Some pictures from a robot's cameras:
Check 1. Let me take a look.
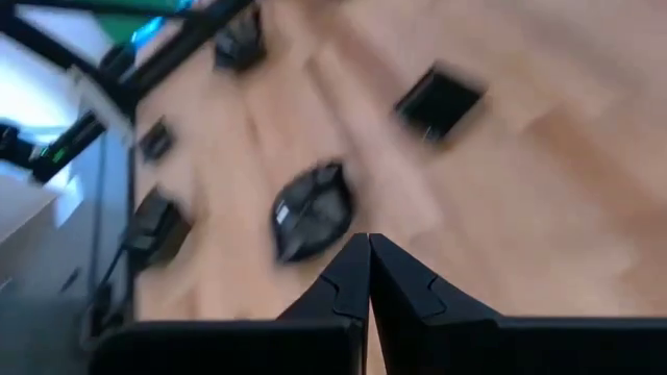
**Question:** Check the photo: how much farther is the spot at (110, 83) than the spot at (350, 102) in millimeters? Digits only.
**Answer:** 220

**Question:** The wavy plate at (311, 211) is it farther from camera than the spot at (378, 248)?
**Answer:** yes

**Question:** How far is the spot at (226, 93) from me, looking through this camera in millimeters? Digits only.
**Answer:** 495

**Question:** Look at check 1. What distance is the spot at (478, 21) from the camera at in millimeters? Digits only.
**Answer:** 329

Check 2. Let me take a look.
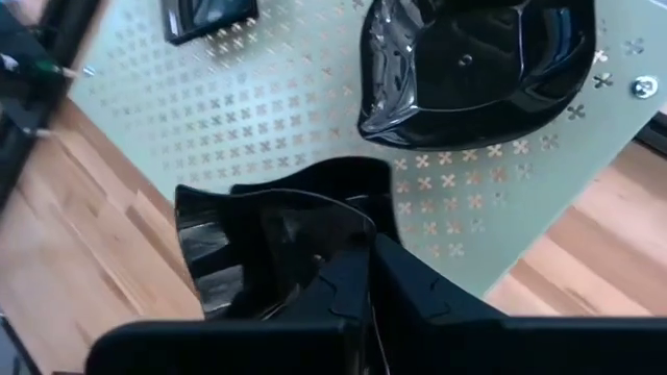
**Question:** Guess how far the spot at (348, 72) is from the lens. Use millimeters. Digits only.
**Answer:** 187

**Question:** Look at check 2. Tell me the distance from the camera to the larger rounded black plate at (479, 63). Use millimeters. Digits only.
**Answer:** 141

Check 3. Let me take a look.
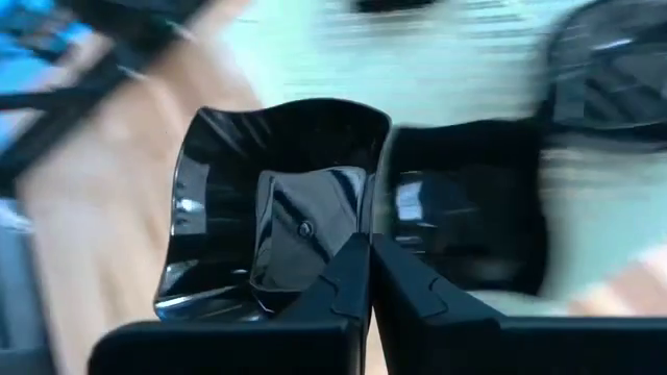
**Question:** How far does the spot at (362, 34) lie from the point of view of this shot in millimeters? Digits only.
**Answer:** 259

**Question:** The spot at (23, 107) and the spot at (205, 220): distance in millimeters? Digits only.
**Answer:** 589

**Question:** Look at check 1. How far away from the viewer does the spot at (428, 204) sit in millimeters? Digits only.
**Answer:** 281

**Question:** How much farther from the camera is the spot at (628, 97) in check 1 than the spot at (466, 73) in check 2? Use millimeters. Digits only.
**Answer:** 98

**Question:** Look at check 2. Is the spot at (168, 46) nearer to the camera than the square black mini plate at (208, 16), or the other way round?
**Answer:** square black mini plate at (208, 16)

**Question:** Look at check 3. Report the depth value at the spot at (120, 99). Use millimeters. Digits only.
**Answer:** 579

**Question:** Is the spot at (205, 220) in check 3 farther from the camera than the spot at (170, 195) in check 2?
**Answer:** no

